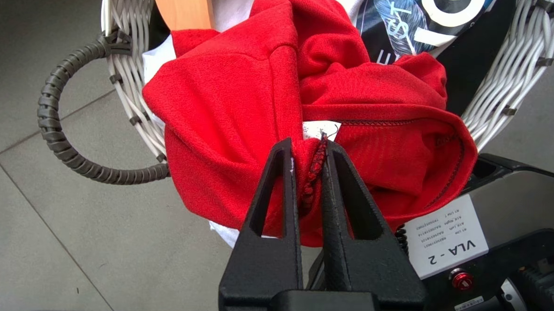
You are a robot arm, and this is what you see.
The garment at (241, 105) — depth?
~157 millimeters
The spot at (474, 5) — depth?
~229 millimeters
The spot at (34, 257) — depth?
~697 millimeters
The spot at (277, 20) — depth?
~175 millimeters
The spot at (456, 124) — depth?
~176 millimeters
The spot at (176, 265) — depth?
~697 millimeters
